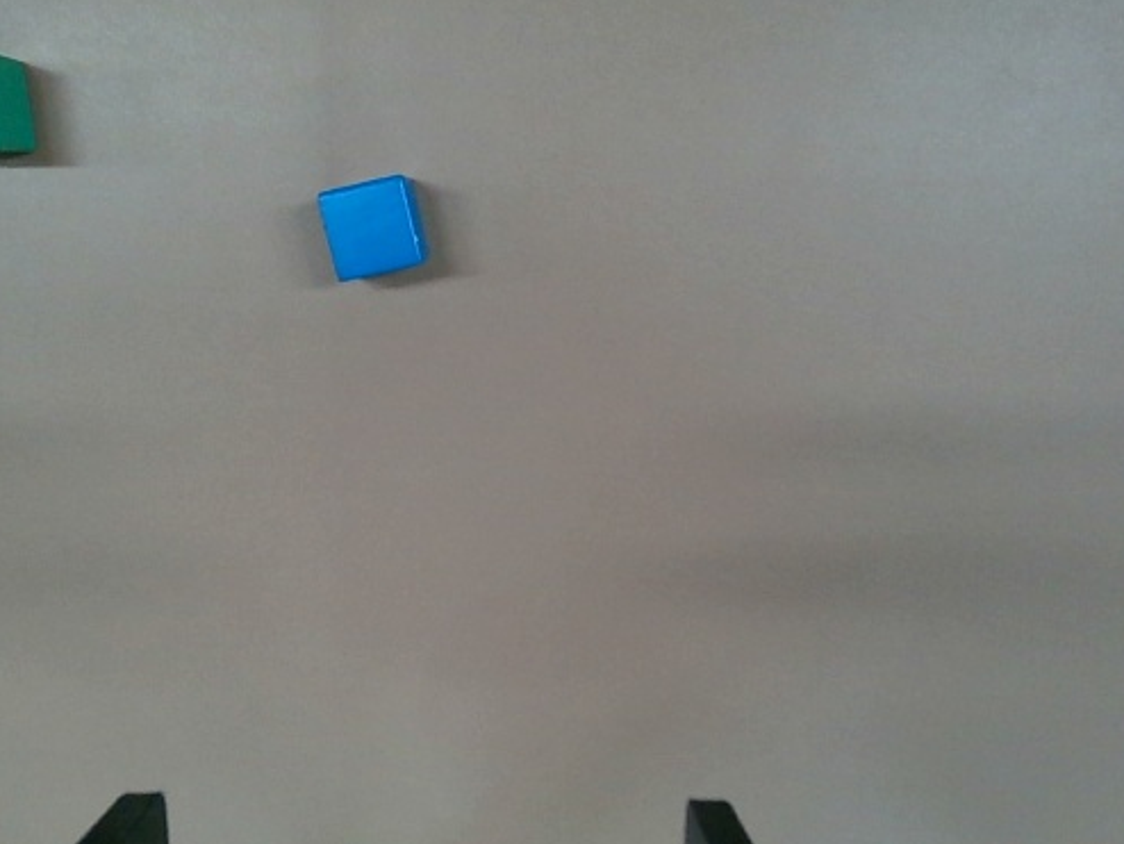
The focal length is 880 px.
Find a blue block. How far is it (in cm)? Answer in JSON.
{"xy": [369, 221], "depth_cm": 49.0}
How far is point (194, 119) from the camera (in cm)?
52.0
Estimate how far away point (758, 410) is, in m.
0.566
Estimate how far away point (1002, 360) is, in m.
0.552
